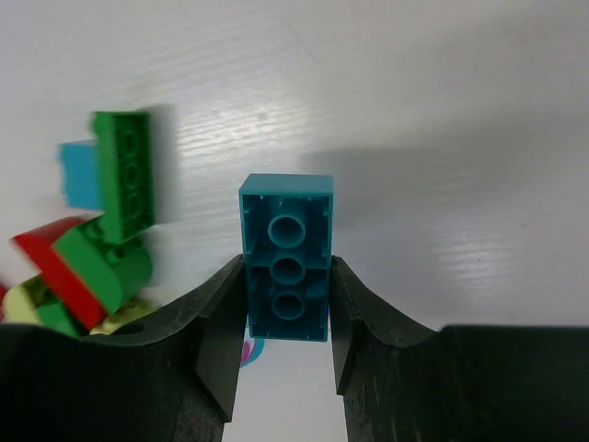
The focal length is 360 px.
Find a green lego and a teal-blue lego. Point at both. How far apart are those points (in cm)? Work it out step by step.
Green lego: pixel (121, 133), depth ≈ 17.2 cm
Teal-blue lego: pixel (287, 209), depth ≈ 12.0 cm
Gap in the image plane ≈ 9.0 cm
Depth gap = 17.2 − 12.0 = 5.2 cm
Straight-line distance = √(gap in the image plane² + depth gap²) = √(9.0² + 5.2²) = 10.4 cm
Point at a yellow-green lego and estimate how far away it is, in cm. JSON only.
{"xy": [135, 308], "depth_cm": 21.5}
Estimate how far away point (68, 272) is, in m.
0.19
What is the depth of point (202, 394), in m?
0.08
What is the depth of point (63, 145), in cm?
16.8
